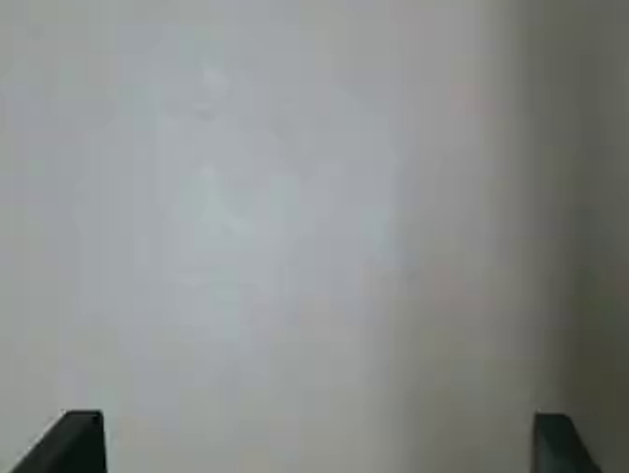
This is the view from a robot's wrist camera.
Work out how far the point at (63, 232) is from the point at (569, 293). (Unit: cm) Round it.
42 centimeters
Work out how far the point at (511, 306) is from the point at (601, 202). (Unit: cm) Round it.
11 centimeters
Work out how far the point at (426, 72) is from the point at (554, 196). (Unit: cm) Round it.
14 centimeters
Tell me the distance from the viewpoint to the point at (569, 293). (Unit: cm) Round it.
59 centimeters
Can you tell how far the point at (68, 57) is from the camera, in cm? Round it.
57 centimeters
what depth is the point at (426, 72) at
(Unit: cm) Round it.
54 centimeters
